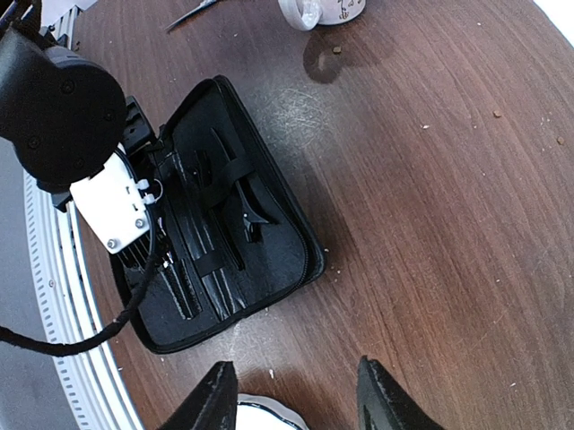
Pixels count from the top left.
Prompt: distance camera the black clip at (x=247, y=210)
Give it in millimetres.
Response: The depth is 244 mm.

Prompt: Work out how far the surface at (x=173, y=75) is from the camera's viewpoint. Give it in millimetres.
Response: About 338 mm.

Prompt: At what distance from the camera does the surface at (x=315, y=182) appear? Give it in millimetres.
Response: I'd say 277 mm.

Prompt: depth of the surface at (x=92, y=145)
Give it in millimetres.
Response: Somewhere near 114 mm.

Prompt: How much distance separates the camera from the surface at (x=83, y=262)? Give it in millimetres.
Response: The depth is 318 mm.

Prompt: Guess how far the surface at (x=241, y=118) is from the lens. Give it in millimetres.
Response: It's about 263 mm away.

Prompt: Let me know the depth of the surface at (x=55, y=69). Give it in millimetres.
Response: Close to 81 mm.

